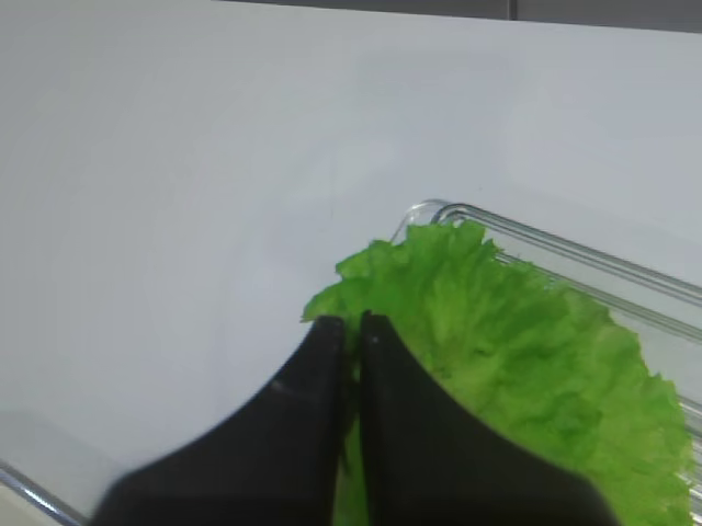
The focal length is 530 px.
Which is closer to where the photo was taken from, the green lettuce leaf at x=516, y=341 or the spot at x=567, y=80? green lettuce leaf at x=516, y=341
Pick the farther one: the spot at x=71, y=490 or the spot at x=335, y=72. spot at x=335, y=72
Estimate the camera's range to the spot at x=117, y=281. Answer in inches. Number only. 11.4
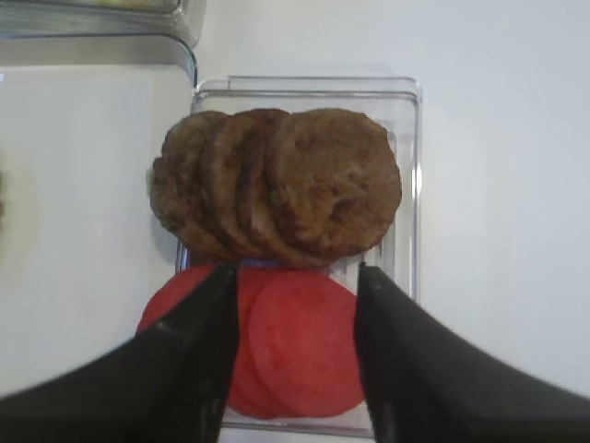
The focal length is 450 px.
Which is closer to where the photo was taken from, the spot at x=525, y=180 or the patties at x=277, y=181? patties at x=277, y=181
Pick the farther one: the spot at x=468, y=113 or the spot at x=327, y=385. spot at x=468, y=113
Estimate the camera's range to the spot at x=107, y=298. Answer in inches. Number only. 11.7
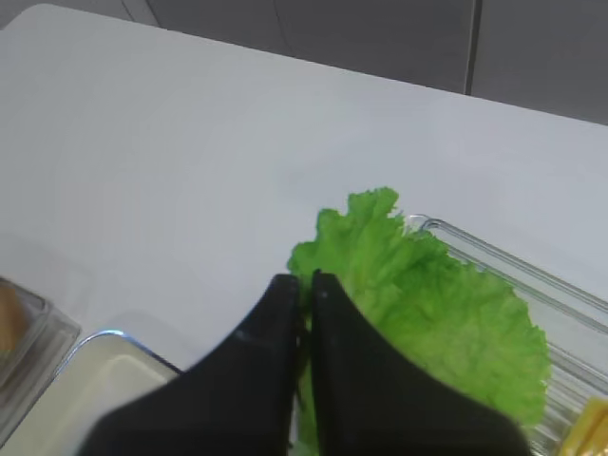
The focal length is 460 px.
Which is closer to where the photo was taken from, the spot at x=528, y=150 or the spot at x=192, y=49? spot at x=528, y=150
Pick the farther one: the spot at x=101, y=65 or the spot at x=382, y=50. spot at x=382, y=50
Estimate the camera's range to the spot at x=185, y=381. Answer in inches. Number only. 2.7
